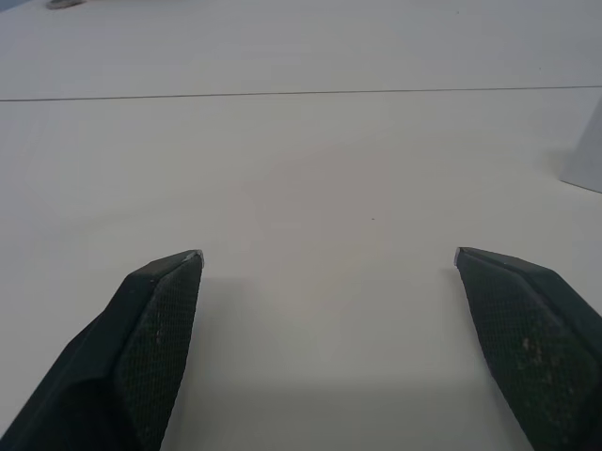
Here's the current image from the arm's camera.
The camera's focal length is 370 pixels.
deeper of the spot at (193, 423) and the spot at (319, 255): The spot at (319, 255).
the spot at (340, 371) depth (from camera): 3.7 in.
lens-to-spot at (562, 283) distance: 2.7 in.
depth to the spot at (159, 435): 2.8 in.
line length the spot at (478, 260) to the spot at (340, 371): 1.7 in.
